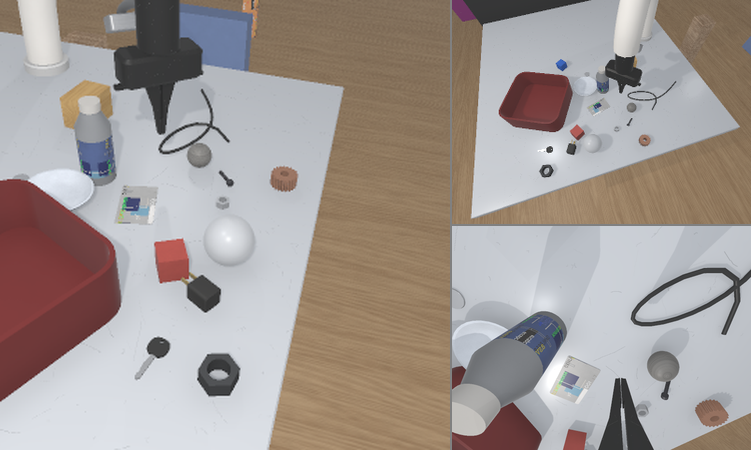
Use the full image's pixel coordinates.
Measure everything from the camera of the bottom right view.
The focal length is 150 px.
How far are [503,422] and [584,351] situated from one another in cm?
18.0

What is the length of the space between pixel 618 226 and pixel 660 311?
103 millimetres

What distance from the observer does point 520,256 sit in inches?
6.63

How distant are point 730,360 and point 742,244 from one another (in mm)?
145

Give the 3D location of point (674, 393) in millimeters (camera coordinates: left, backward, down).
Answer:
(-120, -241, 91)

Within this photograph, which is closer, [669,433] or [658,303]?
[658,303]

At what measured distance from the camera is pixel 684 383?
0.754ft

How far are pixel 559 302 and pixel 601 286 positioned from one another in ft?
0.183

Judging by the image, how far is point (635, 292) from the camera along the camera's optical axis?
17.6cm

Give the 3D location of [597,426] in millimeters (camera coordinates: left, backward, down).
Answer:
(6, -290, 172)

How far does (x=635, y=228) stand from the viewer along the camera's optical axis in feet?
0.489

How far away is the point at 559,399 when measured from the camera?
264 millimetres

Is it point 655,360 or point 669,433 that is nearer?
point 655,360

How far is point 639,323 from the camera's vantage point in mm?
187

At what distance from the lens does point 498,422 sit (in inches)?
9.45

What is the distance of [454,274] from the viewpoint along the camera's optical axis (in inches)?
7.19
